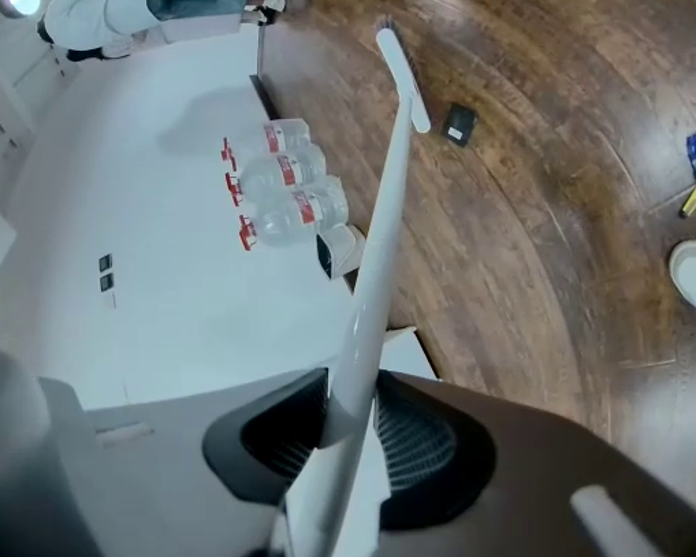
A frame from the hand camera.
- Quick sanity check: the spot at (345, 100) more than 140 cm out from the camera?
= No
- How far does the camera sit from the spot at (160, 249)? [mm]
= 876
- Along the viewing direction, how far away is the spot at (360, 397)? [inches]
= 3.6
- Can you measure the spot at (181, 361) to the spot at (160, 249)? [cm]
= 58.9
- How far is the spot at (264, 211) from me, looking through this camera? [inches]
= 35.6
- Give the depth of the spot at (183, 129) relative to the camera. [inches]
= 42.3
